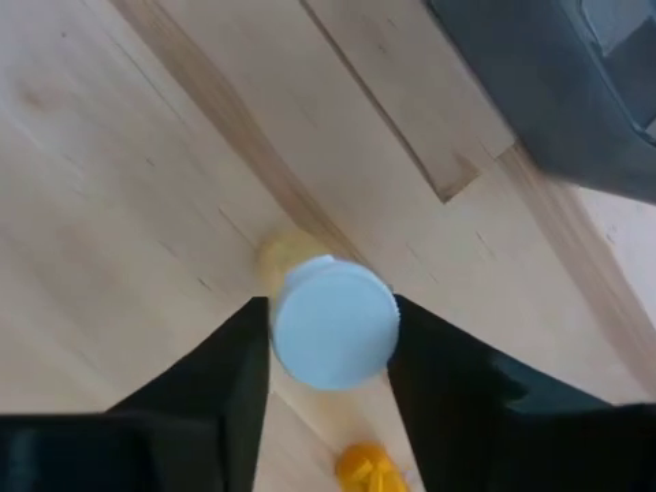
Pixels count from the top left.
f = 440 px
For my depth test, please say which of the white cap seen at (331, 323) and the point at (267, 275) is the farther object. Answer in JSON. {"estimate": "point at (267, 275)"}
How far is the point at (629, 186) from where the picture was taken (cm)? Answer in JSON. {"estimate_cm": 13.0}
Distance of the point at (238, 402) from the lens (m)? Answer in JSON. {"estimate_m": 0.066}
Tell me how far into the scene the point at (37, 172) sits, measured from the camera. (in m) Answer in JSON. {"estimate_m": 0.124}
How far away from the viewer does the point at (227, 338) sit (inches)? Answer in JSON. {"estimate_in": 3.1}
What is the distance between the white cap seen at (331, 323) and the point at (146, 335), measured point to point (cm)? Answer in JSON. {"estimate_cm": 8.3}
